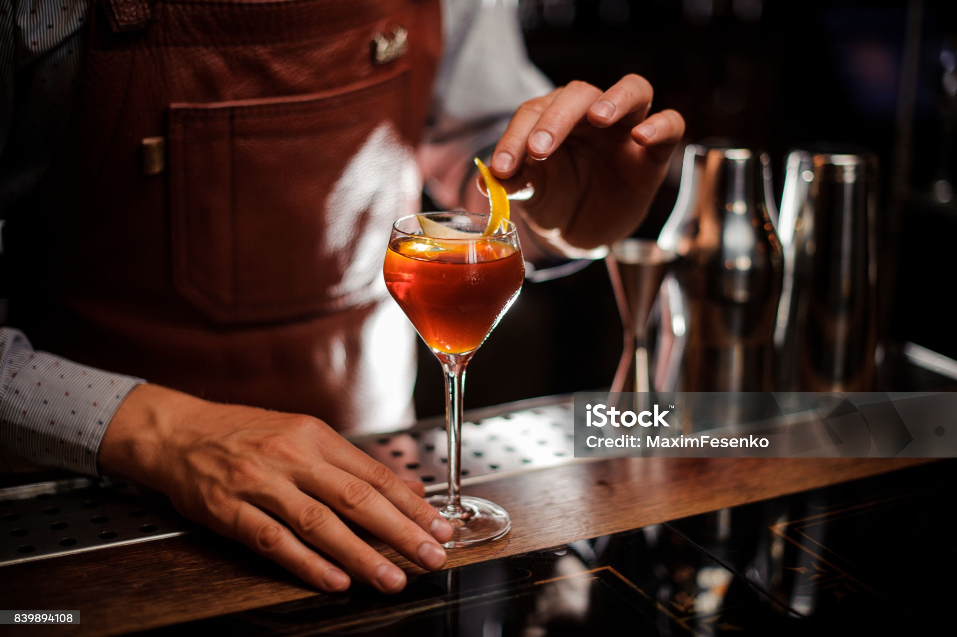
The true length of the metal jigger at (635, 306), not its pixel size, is 0.109 m.
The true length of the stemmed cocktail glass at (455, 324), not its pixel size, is 0.176 m.
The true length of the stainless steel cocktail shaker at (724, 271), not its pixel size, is 0.156 m.
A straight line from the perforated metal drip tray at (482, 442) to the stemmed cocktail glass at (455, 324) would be 0.154 m long.
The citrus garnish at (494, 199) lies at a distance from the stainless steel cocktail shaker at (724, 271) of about 0.190 m.
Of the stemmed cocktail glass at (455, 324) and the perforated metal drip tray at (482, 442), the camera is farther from the perforated metal drip tray.
